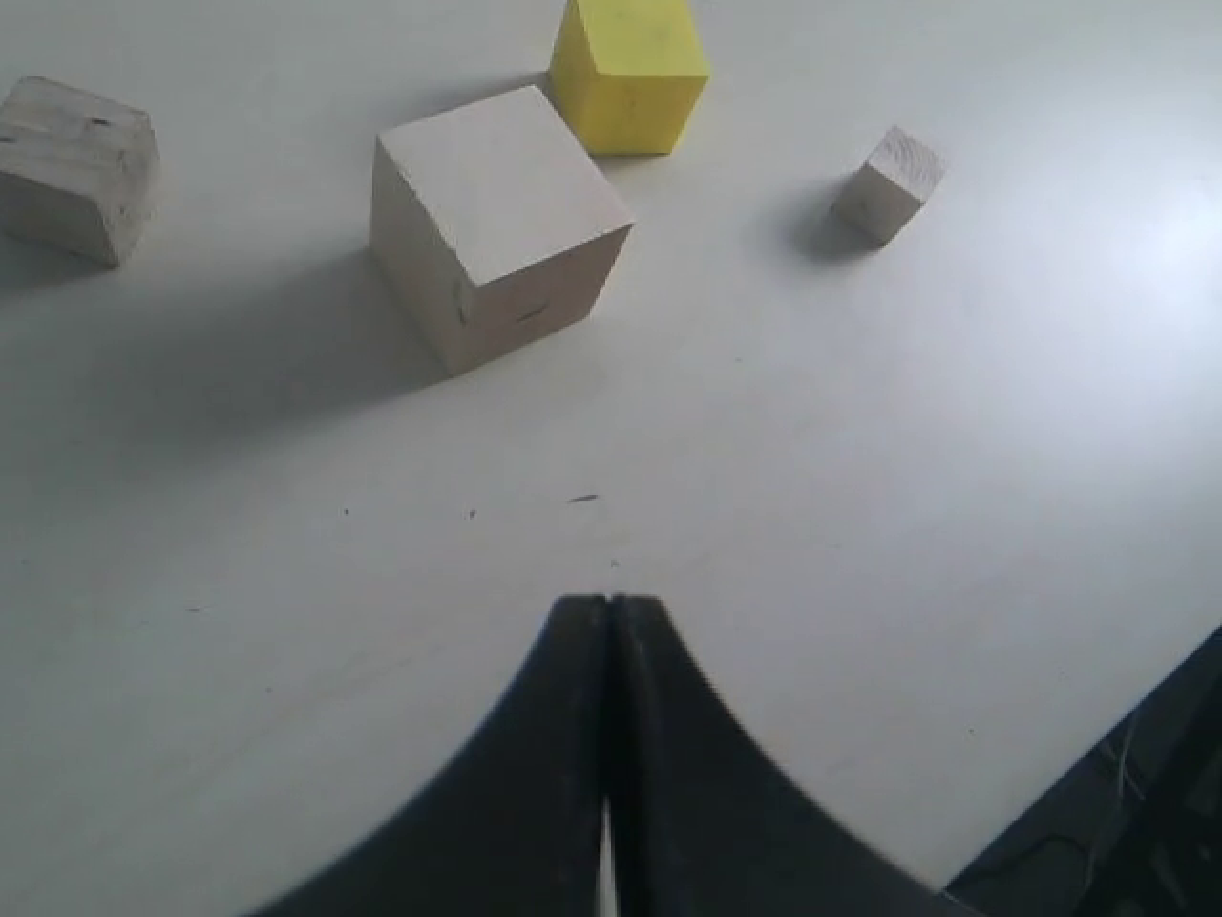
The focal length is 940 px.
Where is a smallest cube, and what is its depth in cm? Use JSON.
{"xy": [902, 172], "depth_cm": 50.5}
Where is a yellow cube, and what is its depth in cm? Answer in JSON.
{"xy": [631, 67], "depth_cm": 45.8}
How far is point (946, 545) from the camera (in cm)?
46.4
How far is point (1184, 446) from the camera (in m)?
0.532
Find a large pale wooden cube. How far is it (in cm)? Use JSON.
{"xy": [499, 228], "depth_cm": 37.7}
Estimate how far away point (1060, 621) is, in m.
0.463
